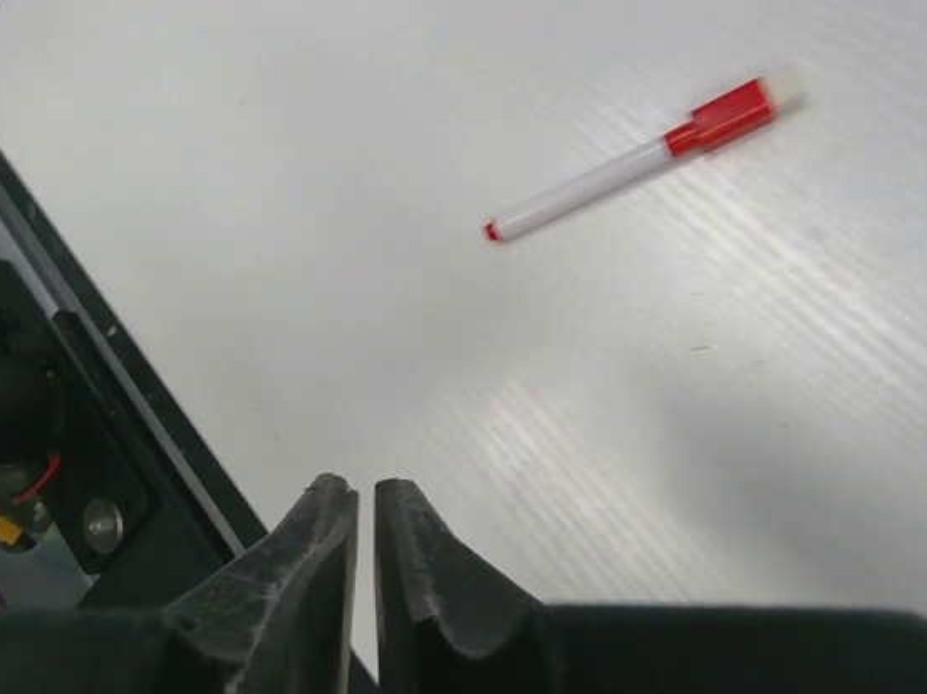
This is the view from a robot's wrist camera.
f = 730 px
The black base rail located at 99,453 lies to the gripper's left.
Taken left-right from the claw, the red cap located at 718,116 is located 5 inches right.
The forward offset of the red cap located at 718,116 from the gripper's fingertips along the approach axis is 6 inches.
